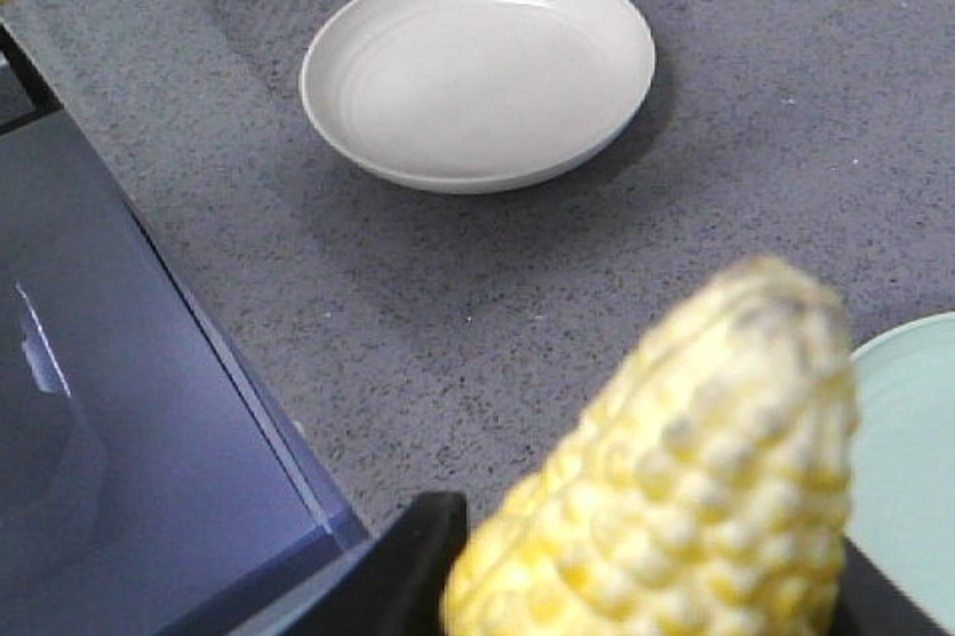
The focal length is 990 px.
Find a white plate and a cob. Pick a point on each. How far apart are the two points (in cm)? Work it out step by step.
White plate: pixel (469, 75), depth ≈ 57.9 cm
Cob: pixel (639, 605), depth ≈ 7.7 cm
Difference in the image plane ≈ 18.5 cm
Depth difference = 57.9 - 7.7 = 50.2 cm
Distance = √(difference in the image plane² + depth difference²) = √(18.5² + 50.2²) = 53.5 cm
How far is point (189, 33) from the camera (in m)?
0.628
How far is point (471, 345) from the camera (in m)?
0.461
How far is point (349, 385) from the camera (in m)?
0.450
